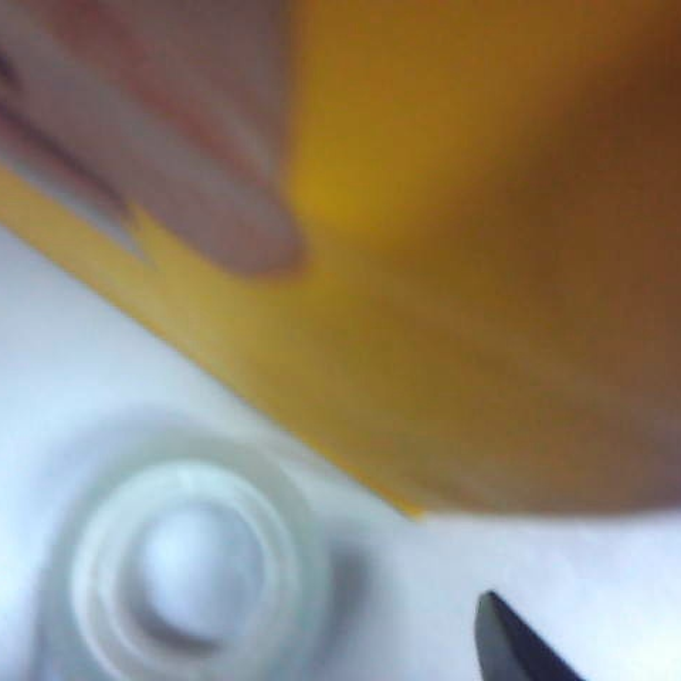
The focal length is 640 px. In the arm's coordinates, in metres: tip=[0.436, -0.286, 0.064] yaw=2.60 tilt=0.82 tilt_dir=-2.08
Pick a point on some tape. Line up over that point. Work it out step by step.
Tape: at (197, 568)
Spot straight below the gripper: (246, 589)
Offset right in the image: about -0.009 m
Offset up in the image: about 0.004 m
Image right, in the arm's axes = (cos(yaw), sin(yaw)) = (cos(2.60), sin(2.60)) = (-0.857, 0.516)
Image up, in the arm's axes = (-sin(yaw), cos(yaw)) = (-0.516, -0.857)
Move = offset right * image right + offset up * image up = -0.009 * (-0.857, 0.516) + 0.004 * (-0.516, -0.857) = (0.006, -0.008) m
Target = tip + move = (0.436, -0.286) + (0.006, -0.008) = (0.442, -0.294) m
Distance to move = sqrt(0.006^2 + (-0.008)^2) = 0.010 m
Lined up before the move (within 0.02 m)? 0.010 < 0.02, so yes
